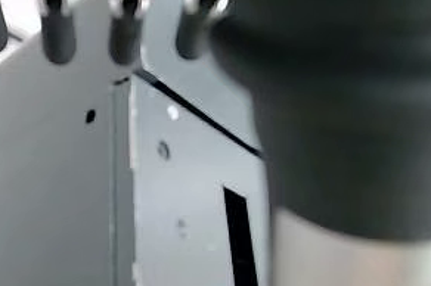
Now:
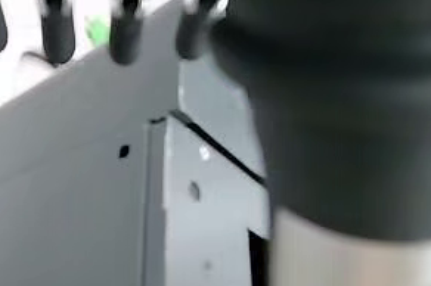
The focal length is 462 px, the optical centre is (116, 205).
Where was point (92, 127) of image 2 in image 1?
[59, 96]
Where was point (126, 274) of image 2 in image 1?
[98, 239]
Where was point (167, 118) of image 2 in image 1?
[131, 78]
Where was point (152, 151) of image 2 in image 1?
[117, 112]
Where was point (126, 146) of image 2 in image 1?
[92, 111]
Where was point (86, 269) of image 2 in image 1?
[60, 238]
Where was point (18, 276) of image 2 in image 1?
out of view
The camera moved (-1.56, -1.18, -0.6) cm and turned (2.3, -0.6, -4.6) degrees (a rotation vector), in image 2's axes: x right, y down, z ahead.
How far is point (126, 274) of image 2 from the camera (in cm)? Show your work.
In image 1: (98, 239)
Lens distortion: small
With the camera's turn undone = (98, 239) rotated by (-2.3, 0.6, 4.6) degrees = (99, 256)
Shift in x = 99 − 126 = -27 px
Pixels from centre = 99 − 116 = -17 px
Depth = (focal length × move right − pixels from centre × move ahead) ÷ shift = (462 × (-1.56) − (-17) × (-0.6)) ÷ (-27) = (-720.72 − 10.2) ÷ (-27) = -730.92 ÷ (-27) = 27.1 cm
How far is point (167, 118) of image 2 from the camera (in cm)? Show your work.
In image 1: (131, 78)
Lens distortion: small
With the camera's turn undone = (131, 78) rotated by (-2.3, 0.6, 4.6) degrees = (145, 99)
Shift in x = 145 − 167 = -22 px
Pixels from centre = 145 − 116 = 29 px
Depth = (focal length × move right − pixels from centre × move ahead) ÷ shift = (462 × (-1.56) − 29 × (-0.6)) ÷ (-22) = (-720.72 − (-17.4)) ÷ (-22) = -703.32 ÷ (-22) = 32.0 cm
